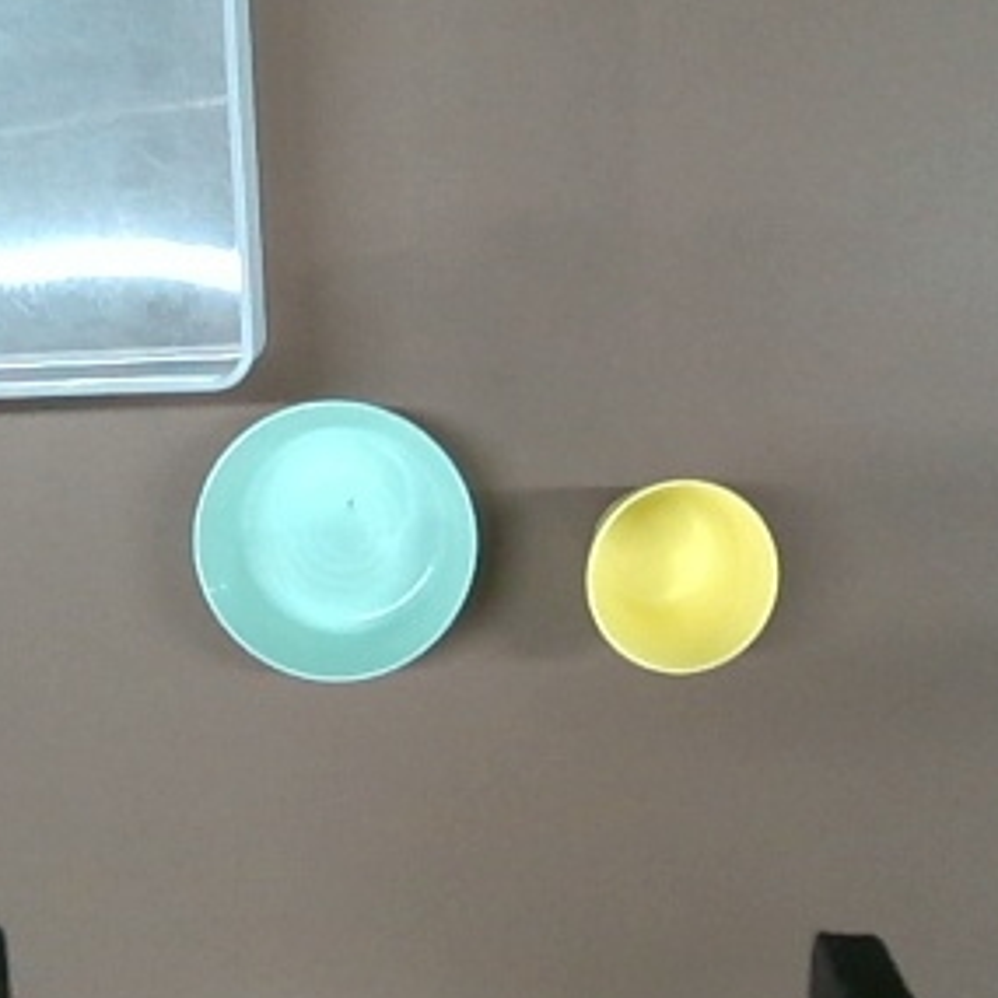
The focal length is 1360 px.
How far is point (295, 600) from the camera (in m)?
0.615
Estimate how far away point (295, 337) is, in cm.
60.5
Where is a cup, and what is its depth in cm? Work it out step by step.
Pixel: (681, 572)
Edges: (681, 481), (681, 674)
Size in the image = 674 − 481 = 193 px
Actual size ≈ 8.3 cm
Depth = focal length × actual size ÷ size in the image = 1360 × 8.3 ÷ 193 = 58.5 cm
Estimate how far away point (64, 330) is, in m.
0.604
